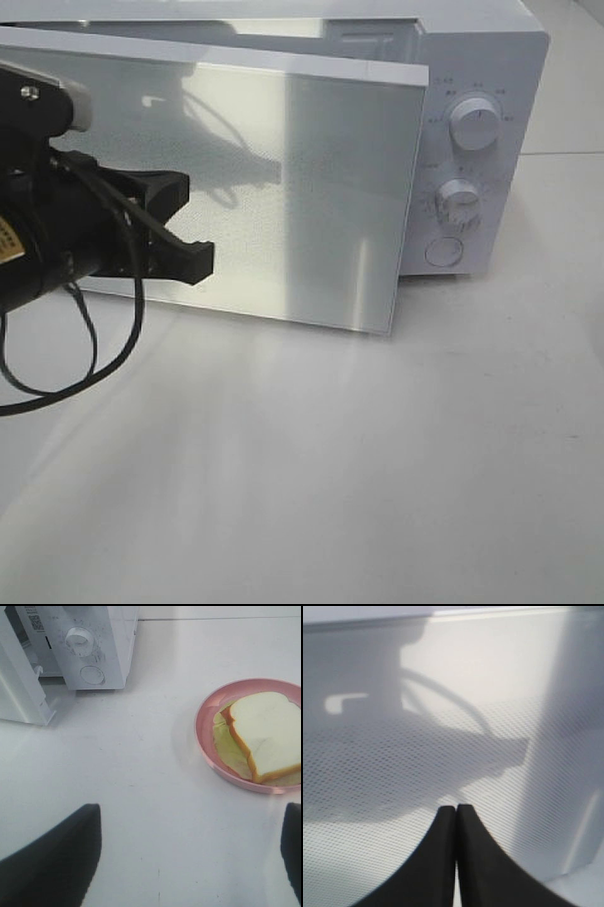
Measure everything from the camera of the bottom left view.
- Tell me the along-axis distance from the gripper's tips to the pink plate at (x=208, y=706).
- About 37.2 centimetres.
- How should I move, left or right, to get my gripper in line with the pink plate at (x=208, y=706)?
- Easy: right.
